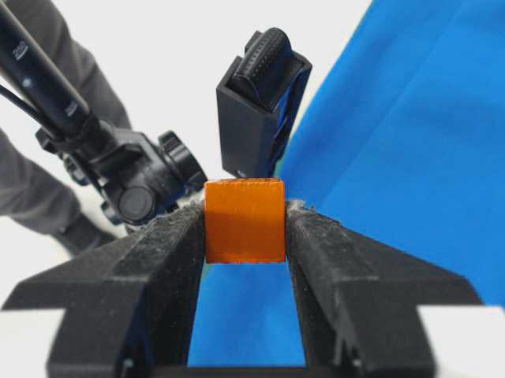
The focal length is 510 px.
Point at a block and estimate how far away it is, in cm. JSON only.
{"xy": [245, 208], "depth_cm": 15.7}
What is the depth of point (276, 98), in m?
0.227
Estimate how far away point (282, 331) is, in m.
0.422
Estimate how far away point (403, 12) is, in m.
0.503
